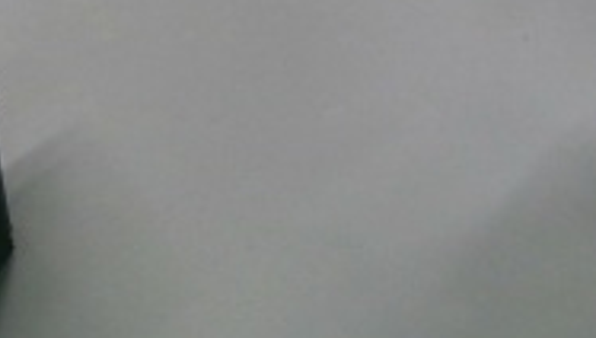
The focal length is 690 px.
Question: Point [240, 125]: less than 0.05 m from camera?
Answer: Nope

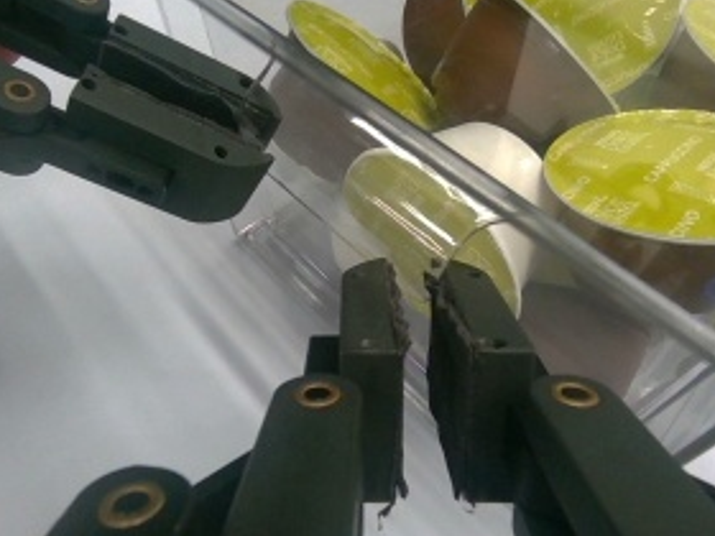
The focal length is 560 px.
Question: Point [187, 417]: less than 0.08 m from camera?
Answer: Nope

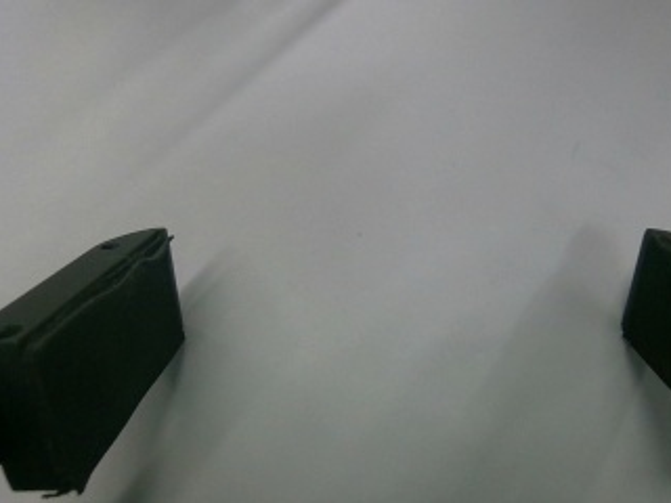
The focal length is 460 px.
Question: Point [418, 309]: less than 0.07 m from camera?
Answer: Nope

